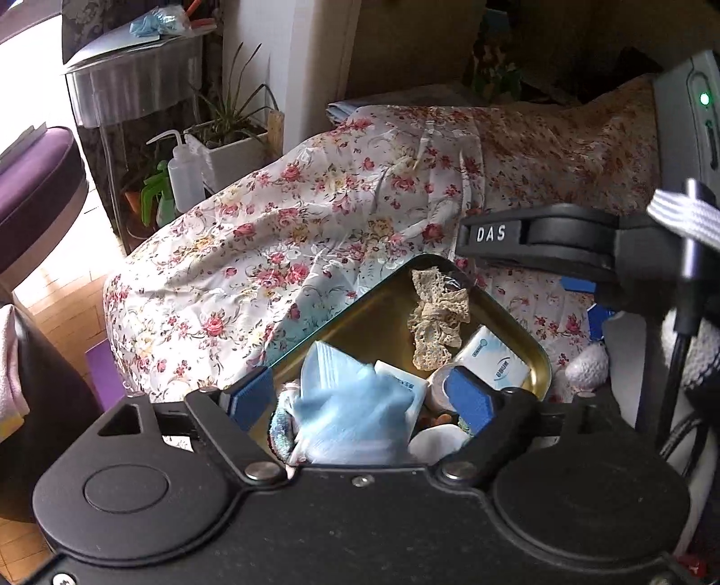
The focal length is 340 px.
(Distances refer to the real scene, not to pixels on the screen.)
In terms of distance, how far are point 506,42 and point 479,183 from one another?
620 millimetres

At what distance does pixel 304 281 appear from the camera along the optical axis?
33.3 centimetres

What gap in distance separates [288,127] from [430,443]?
1.530ft

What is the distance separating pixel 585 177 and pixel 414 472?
0.593 metres

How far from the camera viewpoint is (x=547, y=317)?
1.192 feet

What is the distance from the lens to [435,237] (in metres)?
0.373

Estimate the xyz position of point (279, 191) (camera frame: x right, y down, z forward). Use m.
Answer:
(-0.102, -0.123, 0.384)

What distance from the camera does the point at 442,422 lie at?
0.262 m

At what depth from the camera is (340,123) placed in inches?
16.50

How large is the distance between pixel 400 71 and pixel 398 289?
0.385 m

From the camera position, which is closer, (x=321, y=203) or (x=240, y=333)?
(x=240, y=333)

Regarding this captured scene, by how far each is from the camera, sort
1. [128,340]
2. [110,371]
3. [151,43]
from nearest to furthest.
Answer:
[128,340] → [151,43] → [110,371]

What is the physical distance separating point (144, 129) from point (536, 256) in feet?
3.269

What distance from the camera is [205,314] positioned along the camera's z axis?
1.003ft

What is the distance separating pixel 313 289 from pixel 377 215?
0.114m

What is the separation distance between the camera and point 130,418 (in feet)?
0.254

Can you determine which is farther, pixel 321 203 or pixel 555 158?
pixel 555 158

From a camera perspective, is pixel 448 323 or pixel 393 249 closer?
pixel 448 323

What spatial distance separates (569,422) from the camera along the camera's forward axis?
75mm

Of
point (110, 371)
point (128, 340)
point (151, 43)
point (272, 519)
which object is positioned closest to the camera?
point (272, 519)

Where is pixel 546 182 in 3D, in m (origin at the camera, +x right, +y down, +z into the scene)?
(0.263, -0.160, 0.416)

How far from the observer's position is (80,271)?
27.89 inches

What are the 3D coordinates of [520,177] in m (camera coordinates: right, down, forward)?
(0.205, -0.152, 0.389)
